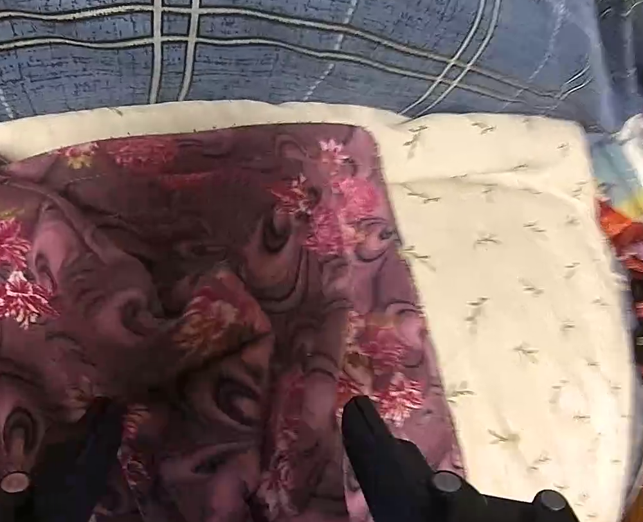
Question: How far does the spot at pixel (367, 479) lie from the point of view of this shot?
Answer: 9 centimeters

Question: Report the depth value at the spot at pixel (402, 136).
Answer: 22 centimeters

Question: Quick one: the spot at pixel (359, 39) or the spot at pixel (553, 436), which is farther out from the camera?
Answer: the spot at pixel (553, 436)

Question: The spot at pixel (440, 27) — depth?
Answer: 17 centimeters

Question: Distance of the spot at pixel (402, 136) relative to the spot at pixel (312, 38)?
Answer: 8 centimeters

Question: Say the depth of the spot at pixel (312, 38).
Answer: 15 centimeters

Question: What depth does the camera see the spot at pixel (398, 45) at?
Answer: 17 centimeters

